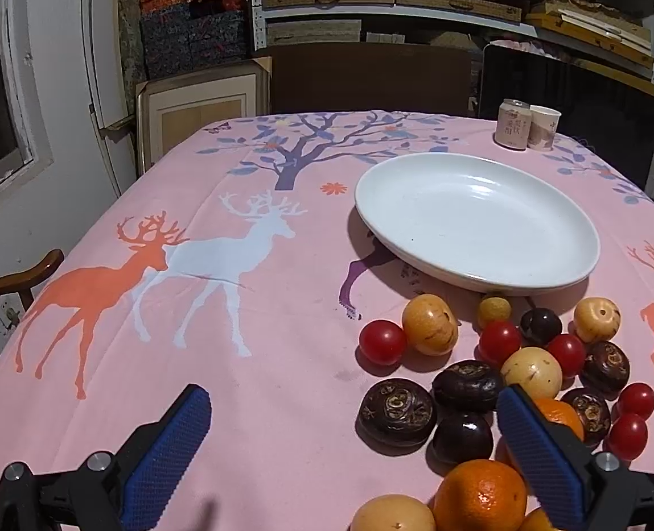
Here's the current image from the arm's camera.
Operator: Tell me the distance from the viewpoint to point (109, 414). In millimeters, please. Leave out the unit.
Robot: 185
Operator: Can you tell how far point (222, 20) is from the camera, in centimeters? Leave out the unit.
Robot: 125.3
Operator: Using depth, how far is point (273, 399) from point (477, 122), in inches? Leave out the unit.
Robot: 28.5
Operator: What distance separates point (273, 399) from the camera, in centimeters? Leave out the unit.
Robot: 20.2
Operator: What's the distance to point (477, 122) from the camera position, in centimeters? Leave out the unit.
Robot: 68.1
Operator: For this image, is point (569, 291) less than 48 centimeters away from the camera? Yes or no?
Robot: Yes.
